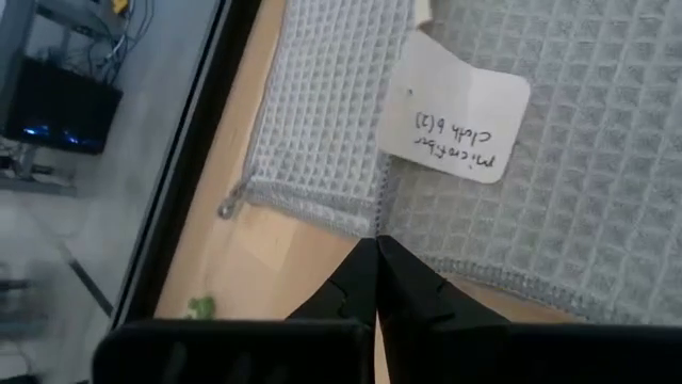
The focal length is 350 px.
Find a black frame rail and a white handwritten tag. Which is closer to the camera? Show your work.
Black frame rail: pixel (203, 139), depth ≈ 23.2 cm
White handwritten tag: pixel (453, 107), depth ≈ 14.7 cm
Depths: 14.7 < 23.2
Answer: white handwritten tag
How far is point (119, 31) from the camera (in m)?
2.204
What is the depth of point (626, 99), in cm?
11.5
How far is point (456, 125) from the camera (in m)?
0.146
